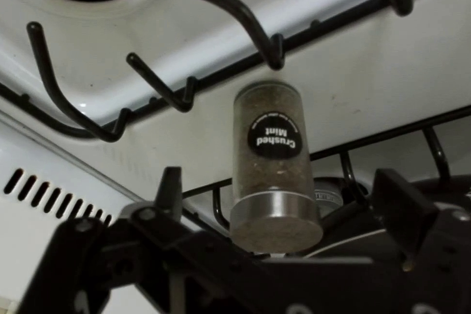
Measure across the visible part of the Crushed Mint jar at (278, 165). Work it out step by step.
Real size ≈ 4.1 cm
Edge pixels: (232, 173), (309, 161)
Apparent size = √((309 − 232)² + (173 − 161)²) = 78 px
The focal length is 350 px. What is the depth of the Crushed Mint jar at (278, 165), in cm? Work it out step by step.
Depth = focal length × real size ÷ apparent size = 350 × 4.1 ÷ 78 = 18.4 cm
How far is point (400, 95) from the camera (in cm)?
21.7
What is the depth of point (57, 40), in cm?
23.1
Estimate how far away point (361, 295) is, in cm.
8.4
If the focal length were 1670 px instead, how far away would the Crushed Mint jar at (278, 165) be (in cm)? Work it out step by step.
Depth = focal length × real size ÷ apparent size = 1670 × 4.1 ÷ 78 = 87.8 cm
